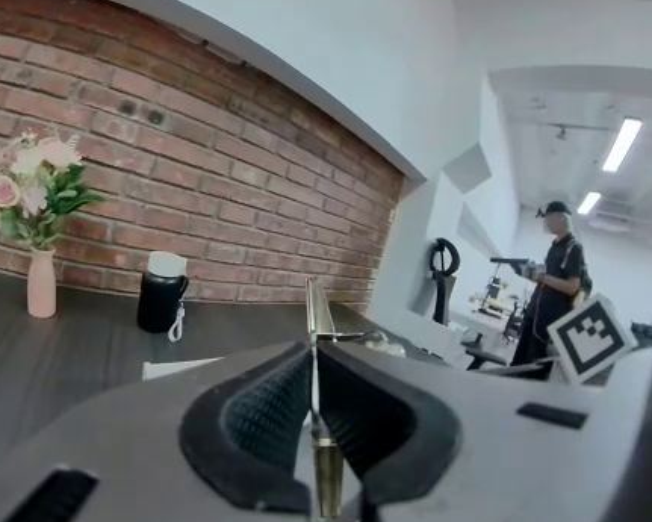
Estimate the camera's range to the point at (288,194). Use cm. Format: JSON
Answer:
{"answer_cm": 69.6}
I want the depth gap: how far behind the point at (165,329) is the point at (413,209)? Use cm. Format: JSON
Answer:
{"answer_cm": 65.7}
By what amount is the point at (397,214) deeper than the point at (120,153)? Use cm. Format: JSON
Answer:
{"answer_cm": 75.8}
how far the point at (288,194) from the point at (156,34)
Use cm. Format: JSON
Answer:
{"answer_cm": 58.8}
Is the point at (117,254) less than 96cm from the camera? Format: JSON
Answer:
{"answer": true}
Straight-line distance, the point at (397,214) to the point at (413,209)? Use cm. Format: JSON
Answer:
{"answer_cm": 9.0}
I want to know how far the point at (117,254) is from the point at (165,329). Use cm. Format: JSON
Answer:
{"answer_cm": 22.9}
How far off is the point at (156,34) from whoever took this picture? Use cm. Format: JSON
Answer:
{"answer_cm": 29.6}
